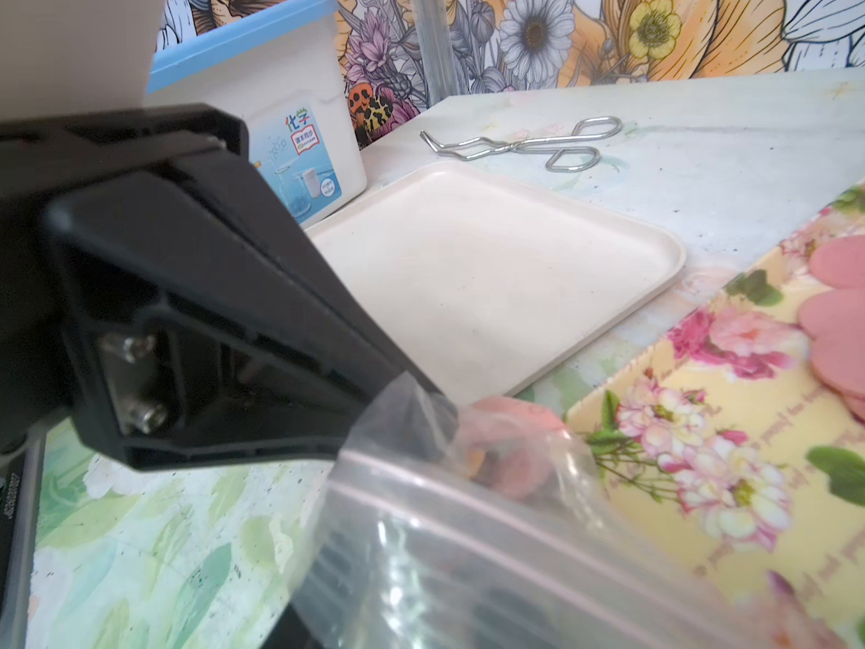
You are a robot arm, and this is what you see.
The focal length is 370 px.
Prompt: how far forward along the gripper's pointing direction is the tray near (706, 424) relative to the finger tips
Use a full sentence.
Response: The remaining forward travel before the fingers are even with the tray near (706, 424) is 5.9 centimeters.

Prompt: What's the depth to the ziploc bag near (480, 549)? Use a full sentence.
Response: In camera coordinates, the ziploc bag has a depth of 5.8 centimeters.

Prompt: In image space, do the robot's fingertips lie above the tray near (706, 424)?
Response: No.

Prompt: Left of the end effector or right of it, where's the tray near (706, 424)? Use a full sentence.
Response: For alignment with the tray near (706, 424), the direction of travel is right.

